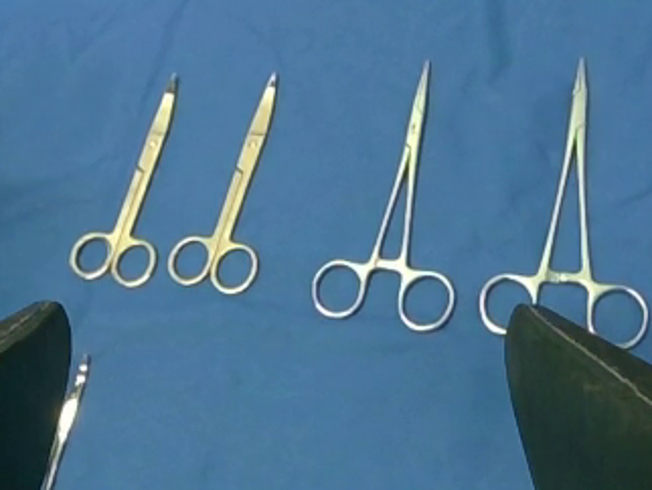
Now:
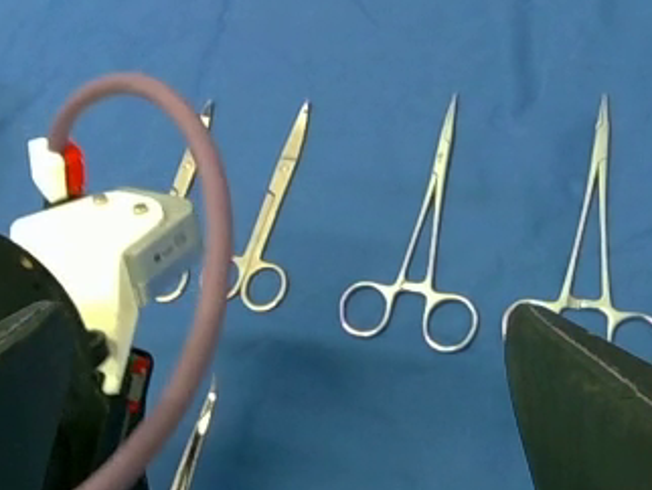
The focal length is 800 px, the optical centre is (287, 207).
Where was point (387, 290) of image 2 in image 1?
[361, 269]
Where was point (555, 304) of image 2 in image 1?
[534, 279]
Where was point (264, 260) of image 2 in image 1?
[233, 240]
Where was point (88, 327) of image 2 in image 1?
hidden
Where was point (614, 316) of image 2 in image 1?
[594, 289]
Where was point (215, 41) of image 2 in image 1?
[178, 12]
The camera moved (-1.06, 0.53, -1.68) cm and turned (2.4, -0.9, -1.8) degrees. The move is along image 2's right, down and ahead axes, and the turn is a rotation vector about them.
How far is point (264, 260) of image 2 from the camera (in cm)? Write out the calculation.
In image 1: (233, 240)
Lens distortion: small
Without the rotation = (233, 240) rotated by (-2.4, 0.9, 1.8) degrees = (244, 272)
Parallax in x = 244 − 264 = -20 px
Pixels from centre = 244 − 287 = -43 px
Depth = (focal length × move right − pixels from centre × move ahead) ÷ parallax = (800 × (-1.06) − (-43) × (-1.68)) ÷ (-20) = (-848 − 72.24) ÷ (-20) = -920.24 ÷ (-20) = 46.0 cm
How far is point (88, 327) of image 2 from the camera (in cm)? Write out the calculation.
In image 1: hidden, so can't triangulate
Depth by eye ≈ 27.1 cm
